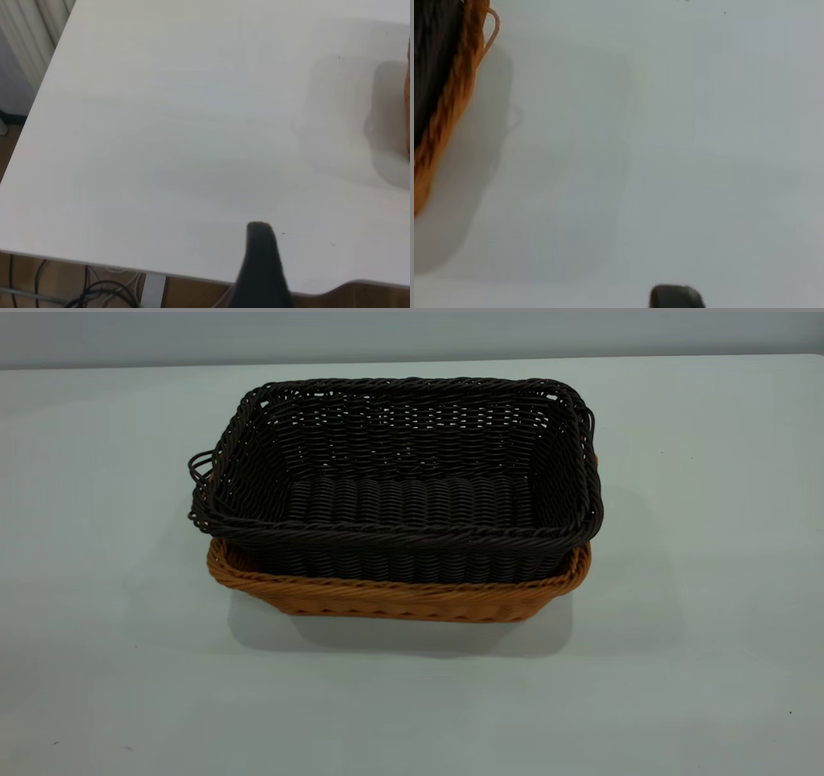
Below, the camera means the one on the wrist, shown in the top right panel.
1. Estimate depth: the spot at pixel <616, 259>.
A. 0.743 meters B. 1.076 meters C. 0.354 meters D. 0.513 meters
D.
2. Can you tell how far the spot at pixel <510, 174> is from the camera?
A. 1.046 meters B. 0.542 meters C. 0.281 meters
B.
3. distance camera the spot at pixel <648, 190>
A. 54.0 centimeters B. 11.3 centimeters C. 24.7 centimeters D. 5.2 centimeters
A.
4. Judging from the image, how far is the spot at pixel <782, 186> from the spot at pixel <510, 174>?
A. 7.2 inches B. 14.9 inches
A.
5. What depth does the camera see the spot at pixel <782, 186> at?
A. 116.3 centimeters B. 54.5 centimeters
B.
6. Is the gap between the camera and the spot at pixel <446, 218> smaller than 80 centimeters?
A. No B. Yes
B.
